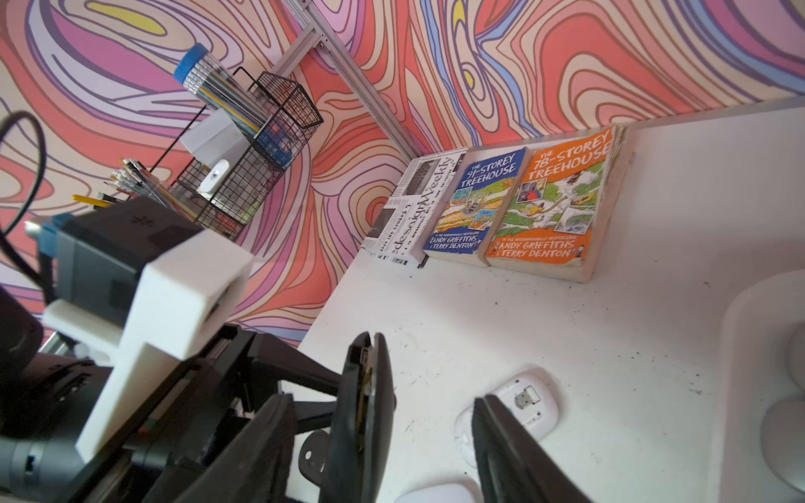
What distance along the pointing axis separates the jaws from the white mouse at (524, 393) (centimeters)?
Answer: 14.0 centimeters
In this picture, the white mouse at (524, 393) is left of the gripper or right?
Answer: right
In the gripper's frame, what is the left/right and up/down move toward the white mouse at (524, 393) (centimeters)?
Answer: right: 14.0 centimeters / down: 16.8 centimeters
